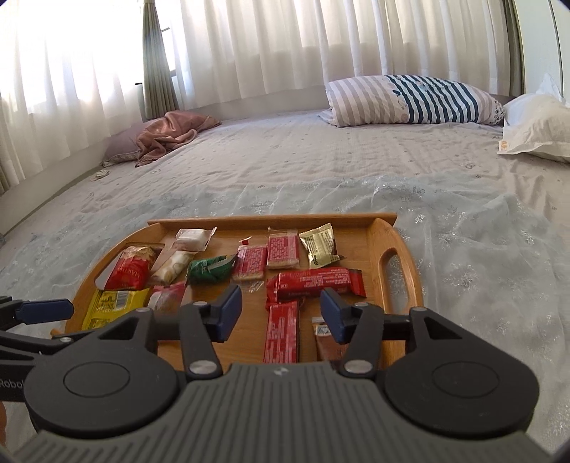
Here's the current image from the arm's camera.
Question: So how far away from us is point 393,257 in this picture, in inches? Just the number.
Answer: 10.5

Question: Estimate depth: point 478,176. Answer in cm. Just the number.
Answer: 45.4

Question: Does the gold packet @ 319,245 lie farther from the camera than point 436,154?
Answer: no

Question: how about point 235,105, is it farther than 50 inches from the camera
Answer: yes

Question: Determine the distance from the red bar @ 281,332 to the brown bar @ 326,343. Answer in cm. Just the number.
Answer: 3.7

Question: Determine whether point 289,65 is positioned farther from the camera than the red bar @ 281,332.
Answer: yes

